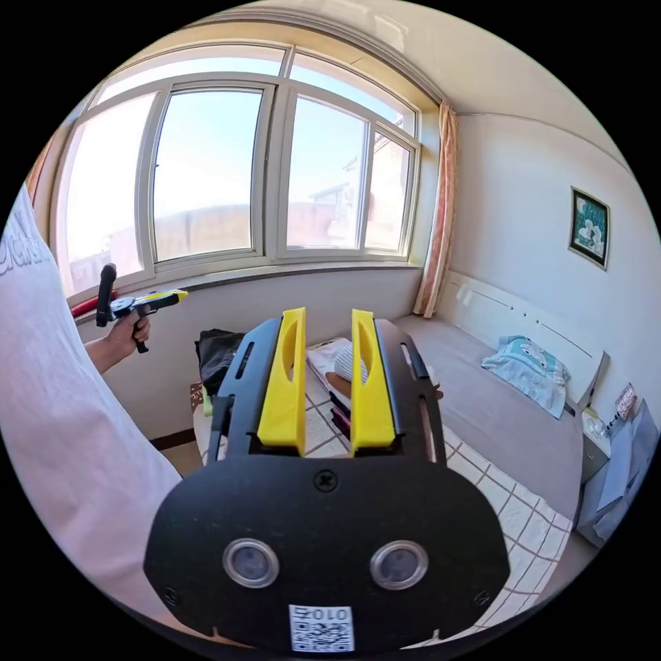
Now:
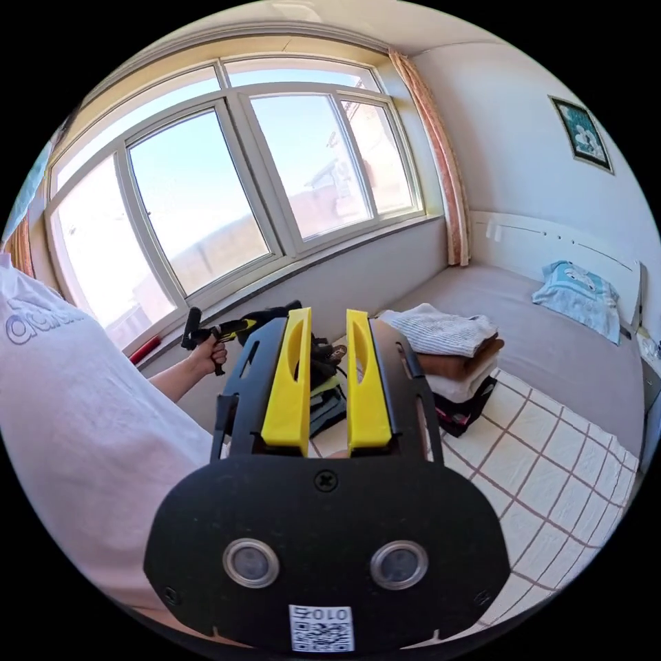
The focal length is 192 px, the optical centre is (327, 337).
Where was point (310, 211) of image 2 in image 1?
[303, 222]
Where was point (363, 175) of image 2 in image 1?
[365, 207]
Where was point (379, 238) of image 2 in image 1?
[357, 269]
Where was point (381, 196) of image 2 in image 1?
[373, 231]
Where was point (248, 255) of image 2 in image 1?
[230, 243]
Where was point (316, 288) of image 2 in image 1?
[283, 297]
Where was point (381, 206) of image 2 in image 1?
[370, 241]
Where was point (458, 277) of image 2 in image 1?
[417, 326]
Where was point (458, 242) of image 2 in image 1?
[428, 295]
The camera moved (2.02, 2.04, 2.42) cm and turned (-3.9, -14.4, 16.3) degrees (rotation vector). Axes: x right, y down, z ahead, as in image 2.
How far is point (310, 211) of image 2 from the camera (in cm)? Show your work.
Match in image 1: (303, 222)
Lens distortion: too large to triangulate
Depth by eye: about 125.0 cm
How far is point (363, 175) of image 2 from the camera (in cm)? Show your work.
Match in image 1: (365, 207)
Lens distortion: too large to triangulate
Depth by eye: about 128.9 cm
